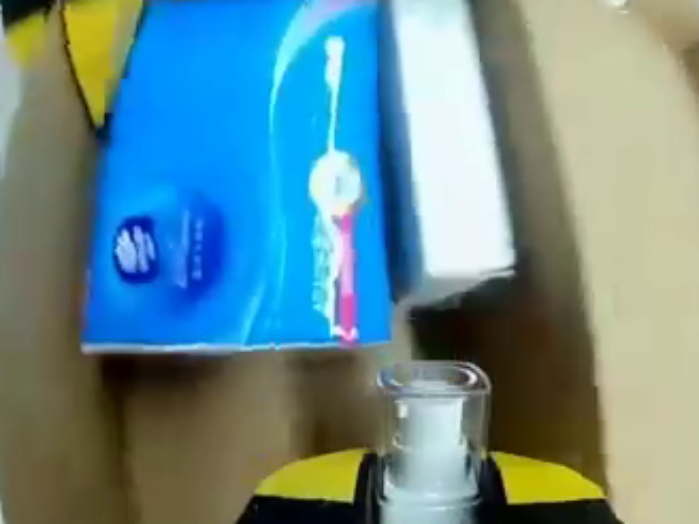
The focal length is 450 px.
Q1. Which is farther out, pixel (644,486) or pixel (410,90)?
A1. Pixel (410,90).

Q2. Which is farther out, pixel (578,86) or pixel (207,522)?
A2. Pixel (207,522).

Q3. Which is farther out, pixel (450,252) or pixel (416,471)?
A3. Pixel (450,252).

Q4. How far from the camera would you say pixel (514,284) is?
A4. Approx. 127 mm.

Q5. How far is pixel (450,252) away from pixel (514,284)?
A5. Approx. 23 mm.

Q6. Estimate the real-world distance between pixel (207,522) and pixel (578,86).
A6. Approx. 208 mm.

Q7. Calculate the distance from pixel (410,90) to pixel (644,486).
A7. Approx. 142 mm.

